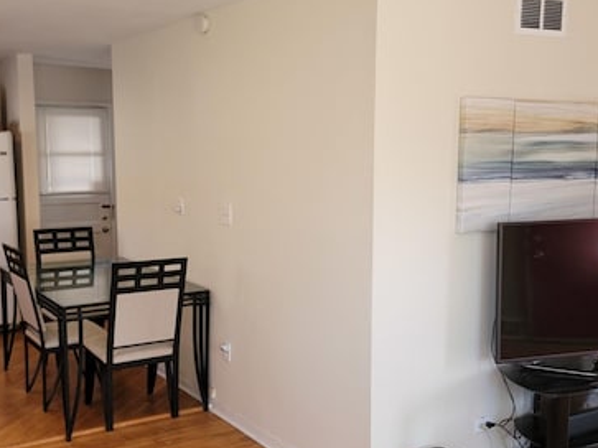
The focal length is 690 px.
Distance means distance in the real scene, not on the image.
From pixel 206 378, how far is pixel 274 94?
1.77 metres

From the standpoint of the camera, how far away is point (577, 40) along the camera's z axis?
346 cm

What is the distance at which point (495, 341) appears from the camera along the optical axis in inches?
123

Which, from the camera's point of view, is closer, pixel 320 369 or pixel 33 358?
pixel 320 369

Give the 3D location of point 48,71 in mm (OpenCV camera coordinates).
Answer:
(-2371, -1449, 6380)

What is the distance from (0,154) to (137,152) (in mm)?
1534

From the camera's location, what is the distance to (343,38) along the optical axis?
2.99 meters

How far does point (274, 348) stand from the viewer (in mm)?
3574

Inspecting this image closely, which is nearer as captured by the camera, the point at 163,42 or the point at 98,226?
the point at 163,42

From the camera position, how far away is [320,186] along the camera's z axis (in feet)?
10.4

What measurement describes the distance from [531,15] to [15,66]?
4.21 m

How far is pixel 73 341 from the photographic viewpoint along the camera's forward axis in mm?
3999

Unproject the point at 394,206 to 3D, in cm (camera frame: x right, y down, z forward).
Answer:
(39, -7, 295)

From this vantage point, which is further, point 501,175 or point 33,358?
point 33,358

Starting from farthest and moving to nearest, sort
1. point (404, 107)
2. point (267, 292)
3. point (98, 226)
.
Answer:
point (98, 226), point (267, 292), point (404, 107)

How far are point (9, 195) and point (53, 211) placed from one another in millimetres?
931

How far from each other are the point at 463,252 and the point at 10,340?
3498mm

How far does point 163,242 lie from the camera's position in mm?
4599

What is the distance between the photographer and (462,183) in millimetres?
3111

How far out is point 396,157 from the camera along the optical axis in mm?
2937

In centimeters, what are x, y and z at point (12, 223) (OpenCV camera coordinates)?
(-245, -1, 571)

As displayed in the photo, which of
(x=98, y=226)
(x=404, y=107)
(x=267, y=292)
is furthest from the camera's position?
(x=98, y=226)

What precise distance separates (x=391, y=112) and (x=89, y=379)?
252cm
